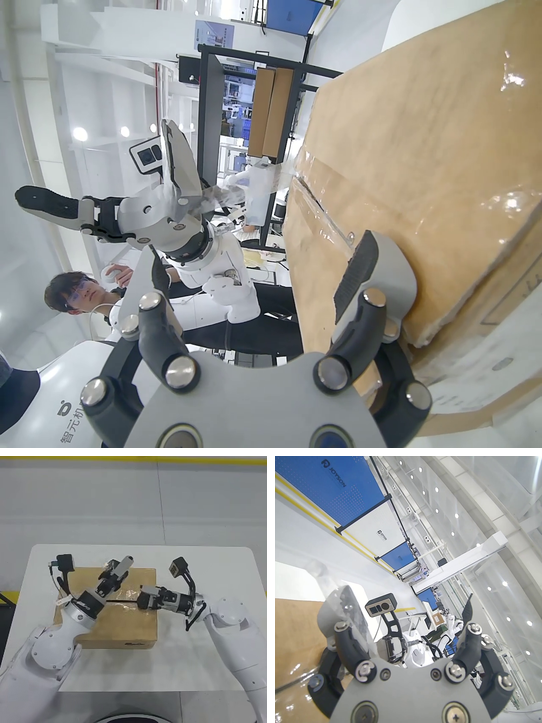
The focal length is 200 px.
[request] Of the box near (424, 148) and pixel (273, 40), which has the smaller depth?
[reply] the box near (424, 148)
[request] Of pixel (75, 207) and pixel (162, 368), which has the smaller depth?
[reply] pixel (162, 368)
[request] Of pixel (123, 233) and pixel (138, 106), which has the smaller depth?
[reply] pixel (123, 233)
